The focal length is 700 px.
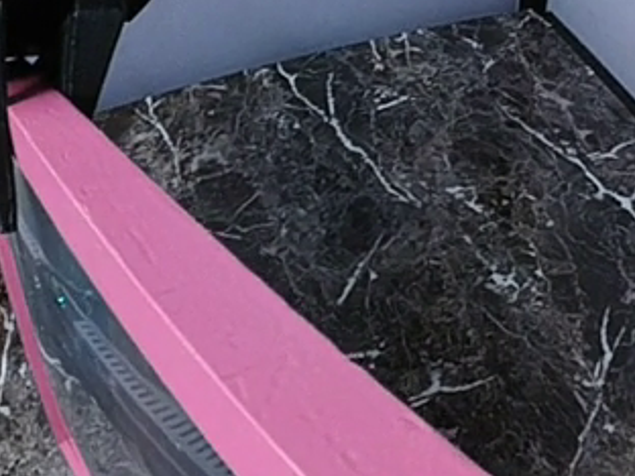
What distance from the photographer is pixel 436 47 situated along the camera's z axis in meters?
0.820

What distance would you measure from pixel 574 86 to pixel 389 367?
16.57 inches

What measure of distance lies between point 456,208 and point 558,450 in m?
0.255

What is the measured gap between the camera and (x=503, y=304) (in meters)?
0.570

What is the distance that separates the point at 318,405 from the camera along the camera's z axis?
104mm

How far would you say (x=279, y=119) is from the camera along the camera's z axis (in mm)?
757

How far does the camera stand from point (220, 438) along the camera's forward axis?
11.3 cm

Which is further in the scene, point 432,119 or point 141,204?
point 432,119

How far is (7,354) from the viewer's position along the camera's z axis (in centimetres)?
58.8

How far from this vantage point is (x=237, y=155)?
72.7 cm

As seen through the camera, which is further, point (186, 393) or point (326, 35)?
point (326, 35)

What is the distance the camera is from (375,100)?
762 millimetres

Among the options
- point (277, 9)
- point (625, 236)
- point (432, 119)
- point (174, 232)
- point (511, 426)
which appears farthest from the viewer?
point (277, 9)

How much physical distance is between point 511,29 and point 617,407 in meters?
0.529

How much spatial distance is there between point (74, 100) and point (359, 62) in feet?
2.024

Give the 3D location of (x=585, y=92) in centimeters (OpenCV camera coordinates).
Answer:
(30.1, -17.0, 74.4)

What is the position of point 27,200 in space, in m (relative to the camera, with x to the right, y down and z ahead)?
(-0.099, -0.013, 0.224)

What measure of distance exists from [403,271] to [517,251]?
4.13 inches

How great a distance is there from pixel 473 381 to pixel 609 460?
12.3 cm

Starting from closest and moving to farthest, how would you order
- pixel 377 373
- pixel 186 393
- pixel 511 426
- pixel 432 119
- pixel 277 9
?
pixel 186 393 → pixel 511 426 → pixel 377 373 → pixel 432 119 → pixel 277 9

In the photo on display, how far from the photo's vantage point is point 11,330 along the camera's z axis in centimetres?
60.7

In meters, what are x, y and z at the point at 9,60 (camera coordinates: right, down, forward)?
(-0.113, -0.064, 0.233)
